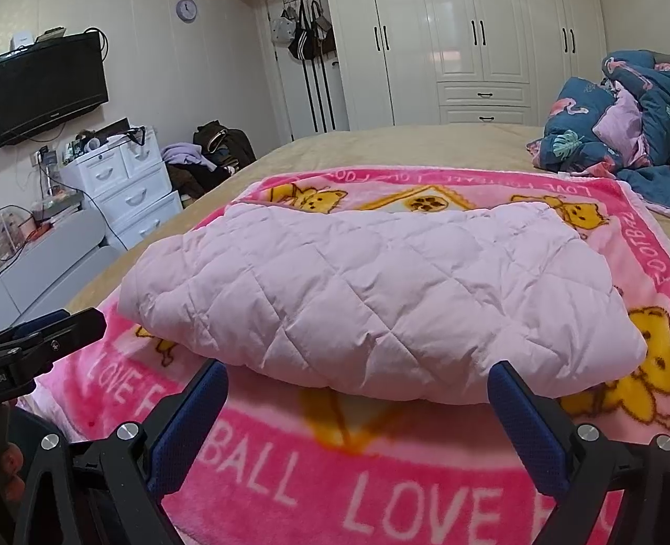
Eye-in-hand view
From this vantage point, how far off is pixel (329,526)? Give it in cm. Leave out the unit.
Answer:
18.4
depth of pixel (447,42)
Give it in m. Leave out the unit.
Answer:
1.990
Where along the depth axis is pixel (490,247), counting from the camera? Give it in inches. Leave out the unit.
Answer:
11.9
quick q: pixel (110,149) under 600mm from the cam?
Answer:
No.
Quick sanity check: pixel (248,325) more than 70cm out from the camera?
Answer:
No.
